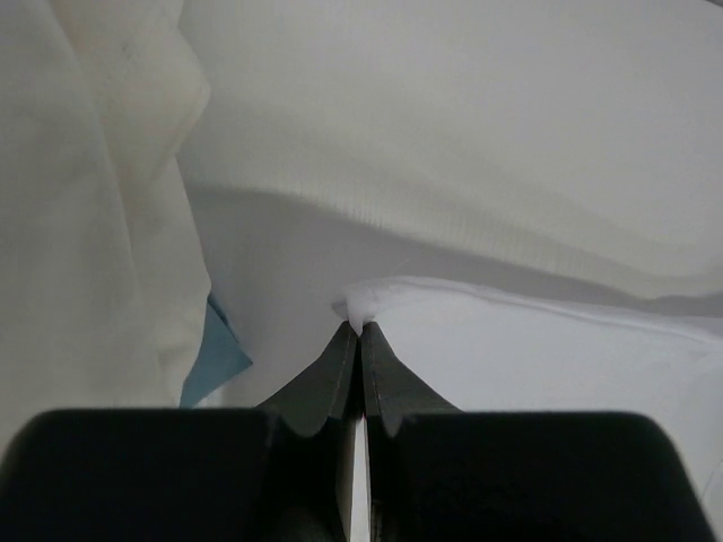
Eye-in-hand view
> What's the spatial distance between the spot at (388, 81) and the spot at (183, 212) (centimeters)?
I get 13.1 centimeters.
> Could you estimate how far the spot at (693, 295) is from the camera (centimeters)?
Estimated at 35.0 centimeters.
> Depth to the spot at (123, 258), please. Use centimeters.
Somewhere near 12.0 centimeters.
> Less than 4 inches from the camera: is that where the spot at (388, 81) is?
No
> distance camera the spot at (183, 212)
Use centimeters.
Estimated at 14.6 centimeters.
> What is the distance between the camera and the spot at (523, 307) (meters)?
About 0.290 meters.
